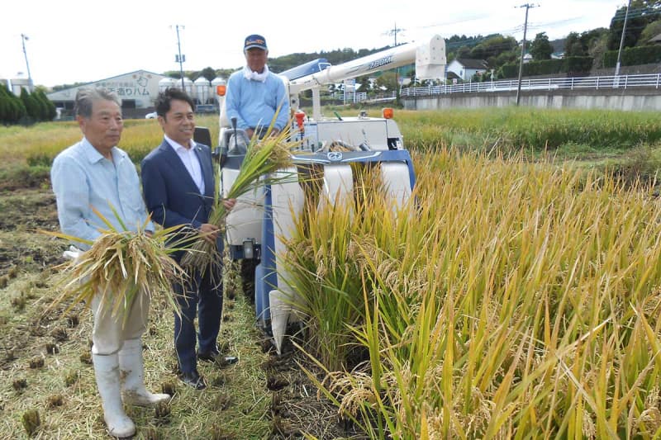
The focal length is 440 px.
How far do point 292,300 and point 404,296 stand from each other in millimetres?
974

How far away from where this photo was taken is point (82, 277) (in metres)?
1.93

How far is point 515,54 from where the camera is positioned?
52188 mm

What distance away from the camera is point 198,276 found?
2555 mm

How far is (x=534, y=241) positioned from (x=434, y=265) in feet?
1.69

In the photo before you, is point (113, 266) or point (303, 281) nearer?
point (113, 266)

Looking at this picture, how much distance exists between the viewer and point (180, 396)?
2.58 meters

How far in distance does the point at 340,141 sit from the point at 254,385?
6.63ft

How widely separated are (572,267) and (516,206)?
0.88 metres

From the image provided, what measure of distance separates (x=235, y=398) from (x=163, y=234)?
1.08m

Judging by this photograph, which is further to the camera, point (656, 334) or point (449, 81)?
point (449, 81)

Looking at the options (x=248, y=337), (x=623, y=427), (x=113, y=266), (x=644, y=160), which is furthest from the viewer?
(x=644, y=160)

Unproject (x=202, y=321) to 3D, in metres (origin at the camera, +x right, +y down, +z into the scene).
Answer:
(-0.83, 0.65, 2.82)

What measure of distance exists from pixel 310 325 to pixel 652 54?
115ft

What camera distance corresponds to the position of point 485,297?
1.39 metres

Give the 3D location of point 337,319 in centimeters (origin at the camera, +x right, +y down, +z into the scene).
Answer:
(4, 55, 243)

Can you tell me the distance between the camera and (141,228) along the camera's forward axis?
217 centimetres

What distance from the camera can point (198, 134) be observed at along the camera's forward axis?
11.4ft

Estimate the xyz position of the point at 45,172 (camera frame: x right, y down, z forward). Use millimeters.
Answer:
(-6615, -1114, 10211)

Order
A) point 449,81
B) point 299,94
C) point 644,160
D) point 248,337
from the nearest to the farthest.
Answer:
1. point 248,337
2. point 299,94
3. point 644,160
4. point 449,81

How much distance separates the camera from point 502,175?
3672 millimetres

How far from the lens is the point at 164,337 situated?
325 cm
